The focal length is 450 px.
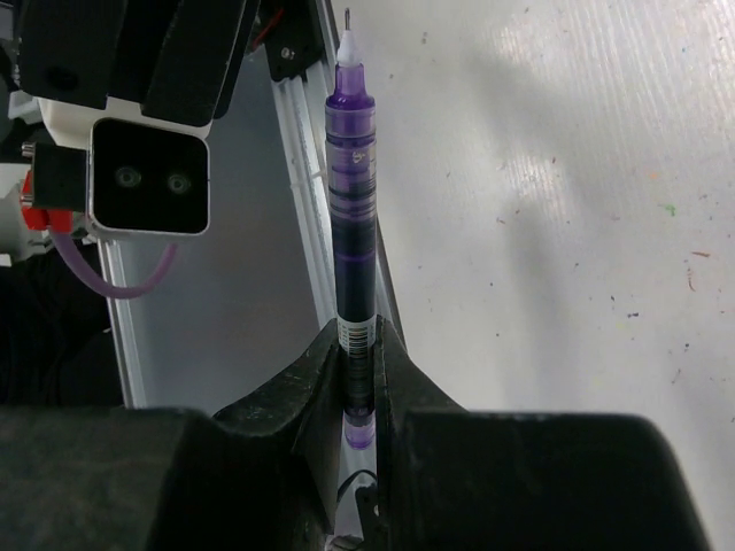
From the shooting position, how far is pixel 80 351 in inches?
33.02

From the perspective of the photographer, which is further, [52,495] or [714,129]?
[714,129]

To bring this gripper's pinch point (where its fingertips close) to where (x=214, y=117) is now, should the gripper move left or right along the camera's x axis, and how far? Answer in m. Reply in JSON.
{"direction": "left", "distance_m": 0.053}

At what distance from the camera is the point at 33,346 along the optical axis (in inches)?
32.36

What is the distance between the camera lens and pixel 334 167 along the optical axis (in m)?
0.088

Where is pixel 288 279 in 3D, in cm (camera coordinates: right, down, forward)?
(-9.3, 0.7, 48.2)

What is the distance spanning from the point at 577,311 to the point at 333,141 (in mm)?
271

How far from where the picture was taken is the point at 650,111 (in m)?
0.274

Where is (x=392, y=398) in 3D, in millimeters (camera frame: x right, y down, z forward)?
(3, 24, 85)

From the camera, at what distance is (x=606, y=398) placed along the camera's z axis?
0.300 metres

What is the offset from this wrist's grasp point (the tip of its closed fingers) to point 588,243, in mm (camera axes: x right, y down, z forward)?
(147, -38, 152)

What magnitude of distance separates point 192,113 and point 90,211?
54 mm

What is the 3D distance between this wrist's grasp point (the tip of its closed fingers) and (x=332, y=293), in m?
0.293

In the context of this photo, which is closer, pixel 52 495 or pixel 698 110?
pixel 52 495

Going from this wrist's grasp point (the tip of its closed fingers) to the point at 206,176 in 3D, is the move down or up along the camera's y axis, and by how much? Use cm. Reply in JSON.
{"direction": "up", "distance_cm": 5.8}

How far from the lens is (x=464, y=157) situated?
351 mm

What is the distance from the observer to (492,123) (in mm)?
336

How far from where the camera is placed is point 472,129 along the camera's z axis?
1.134 feet

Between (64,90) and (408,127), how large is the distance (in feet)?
0.942

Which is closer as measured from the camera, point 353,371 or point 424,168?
point 353,371

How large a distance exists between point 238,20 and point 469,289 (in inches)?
10.75

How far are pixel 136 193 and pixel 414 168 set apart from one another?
9.84 inches

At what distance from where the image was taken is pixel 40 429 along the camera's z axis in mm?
34

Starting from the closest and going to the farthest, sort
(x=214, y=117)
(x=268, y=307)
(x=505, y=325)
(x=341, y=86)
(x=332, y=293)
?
(x=341, y=86) → (x=214, y=117) → (x=505, y=325) → (x=332, y=293) → (x=268, y=307)

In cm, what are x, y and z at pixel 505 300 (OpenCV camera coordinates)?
(9.7, 2.0, 33.8)

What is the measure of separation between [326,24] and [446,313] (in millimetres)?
291

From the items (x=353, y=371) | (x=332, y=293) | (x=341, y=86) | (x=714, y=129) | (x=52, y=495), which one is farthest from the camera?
(x=332, y=293)
